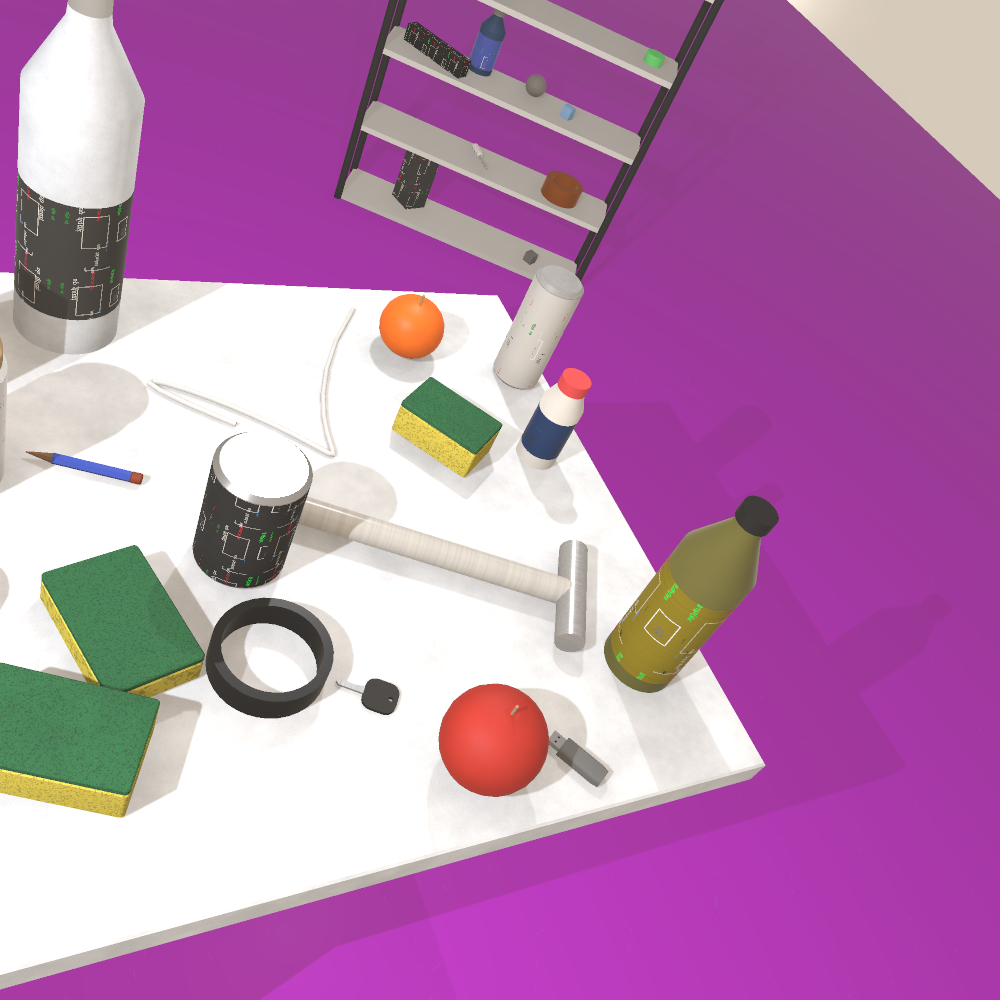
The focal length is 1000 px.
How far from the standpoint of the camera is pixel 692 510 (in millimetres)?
2537

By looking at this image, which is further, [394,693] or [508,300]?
[508,300]

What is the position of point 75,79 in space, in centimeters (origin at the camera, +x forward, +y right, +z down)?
(72.7, -30.8, -30.5)

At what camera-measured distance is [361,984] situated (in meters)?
1.502

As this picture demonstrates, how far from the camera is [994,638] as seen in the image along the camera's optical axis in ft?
8.651

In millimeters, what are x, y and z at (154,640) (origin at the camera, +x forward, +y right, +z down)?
(707, -244, 99)

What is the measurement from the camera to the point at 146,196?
2.584 meters

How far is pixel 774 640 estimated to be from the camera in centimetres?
232.7

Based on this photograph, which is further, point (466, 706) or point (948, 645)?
point (948, 645)

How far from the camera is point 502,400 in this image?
3.528ft

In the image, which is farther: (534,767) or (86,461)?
(86,461)

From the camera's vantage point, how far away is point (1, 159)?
97.39 inches

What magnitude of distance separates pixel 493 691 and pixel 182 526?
0.293 metres

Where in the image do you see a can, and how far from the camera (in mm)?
(538, 326), 1034 mm

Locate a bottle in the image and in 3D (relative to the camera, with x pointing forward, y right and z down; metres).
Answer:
[689, 598], at (0.790, 0.150, 0.078)

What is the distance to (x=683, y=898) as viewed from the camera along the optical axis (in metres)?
1.794

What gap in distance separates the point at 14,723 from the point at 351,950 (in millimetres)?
1063

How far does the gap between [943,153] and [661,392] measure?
344.0 centimetres

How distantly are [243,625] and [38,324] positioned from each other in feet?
1.105
